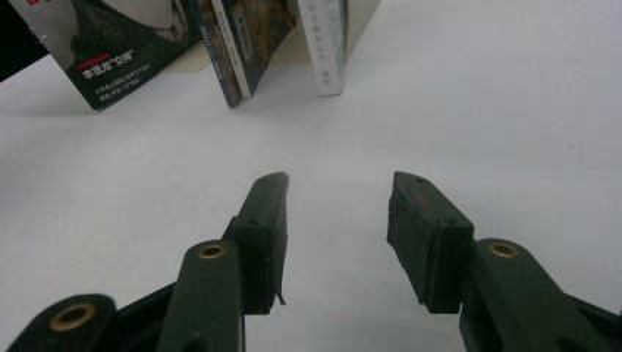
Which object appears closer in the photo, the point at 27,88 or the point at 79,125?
the point at 79,125

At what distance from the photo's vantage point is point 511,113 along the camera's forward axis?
185mm

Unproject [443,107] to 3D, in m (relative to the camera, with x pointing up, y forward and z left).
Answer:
(0.043, 0.201, -0.084)

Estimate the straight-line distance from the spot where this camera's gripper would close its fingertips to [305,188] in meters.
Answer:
0.070

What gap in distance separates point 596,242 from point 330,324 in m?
0.111

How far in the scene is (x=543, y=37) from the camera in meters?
0.229

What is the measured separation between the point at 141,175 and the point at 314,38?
0.498 feet

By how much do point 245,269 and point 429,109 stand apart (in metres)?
0.171

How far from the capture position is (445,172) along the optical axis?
167 millimetres

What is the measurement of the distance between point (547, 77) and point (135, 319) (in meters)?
0.246

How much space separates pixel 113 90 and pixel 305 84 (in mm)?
199

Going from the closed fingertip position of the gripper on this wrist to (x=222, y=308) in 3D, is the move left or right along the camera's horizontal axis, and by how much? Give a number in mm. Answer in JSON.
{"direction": "left", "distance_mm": 24}

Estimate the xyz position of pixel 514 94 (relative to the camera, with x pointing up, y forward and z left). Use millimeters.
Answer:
(50, 195, -125)

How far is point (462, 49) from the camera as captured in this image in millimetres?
242

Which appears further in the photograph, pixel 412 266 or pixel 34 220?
pixel 34 220

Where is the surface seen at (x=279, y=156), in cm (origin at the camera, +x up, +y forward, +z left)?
(1.3, 20.5, 2.0)

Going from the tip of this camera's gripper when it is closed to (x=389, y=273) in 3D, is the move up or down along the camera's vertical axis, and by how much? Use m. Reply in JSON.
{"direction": "down", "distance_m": 0.035}

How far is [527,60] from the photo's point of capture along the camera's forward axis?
215 millimetres

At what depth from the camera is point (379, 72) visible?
0.807ft

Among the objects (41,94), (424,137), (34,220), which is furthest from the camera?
(41,94)

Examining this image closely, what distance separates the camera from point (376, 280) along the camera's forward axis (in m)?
0.136

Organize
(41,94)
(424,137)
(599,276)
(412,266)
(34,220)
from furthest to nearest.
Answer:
(41,94) → (34,220) → (424,137) → (599,276) → (412,266)

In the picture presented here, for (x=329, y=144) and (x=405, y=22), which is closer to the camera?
(x=329, y=144)

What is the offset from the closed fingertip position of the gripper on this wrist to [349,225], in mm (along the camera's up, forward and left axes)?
(-18, 46, -11)

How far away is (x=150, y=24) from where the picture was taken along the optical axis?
1.049 ft

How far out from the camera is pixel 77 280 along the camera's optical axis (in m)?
0.173

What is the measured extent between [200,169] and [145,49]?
0.626 feet
